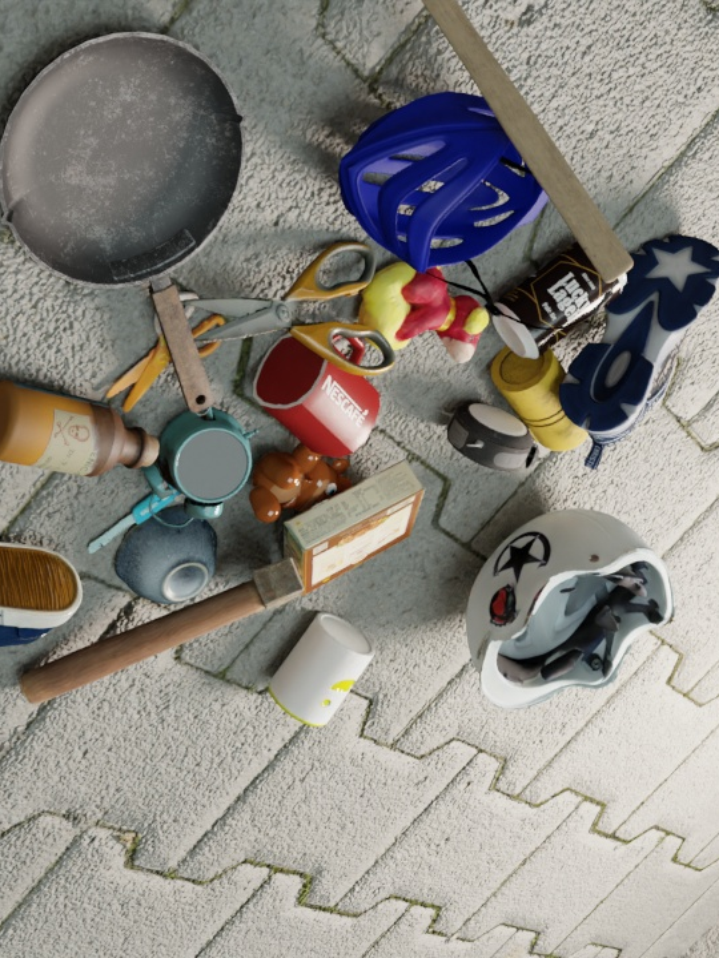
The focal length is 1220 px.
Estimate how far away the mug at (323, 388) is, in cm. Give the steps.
Edges: (256, 368), (371, 432)
Real size ≈ 12.5 cm
Apparent size = √((371 - 256)² + (432 - 368)²) = 132 px
Depth = focal length · real size / apparent size = 1220 · 12.5 / 132 = 115.5 cm
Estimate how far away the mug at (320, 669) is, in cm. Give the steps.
Edges: (352, 624), (289, 715)
Real size ≈ 12.7 cm
Apparent size = √((352 - 289)² + (715 - 624)²) = 111 px
Depth = focal length · real size / apparent size = 1220 · 12.7 / 111 = 139.6 cm
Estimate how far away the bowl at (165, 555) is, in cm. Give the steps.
Edges: (114, 556), (216, 556)
Real size ≈ 10.2 cm
Apparent size = 216 - 114 = 102 px
Depth = focal length · real size / apparent size = 1220 · 10.2 / 102 = 122.0 cm
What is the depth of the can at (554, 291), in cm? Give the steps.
Edges: (537, 347), (626, 277)
Real size ≈ 11.6 cm
Apparent size = √((626 - 537)² + (347 - 277)²) = 113 px
Depth = focal length · real size / apparent size = 1220 · 11.6 / 113 = 125.2 cm
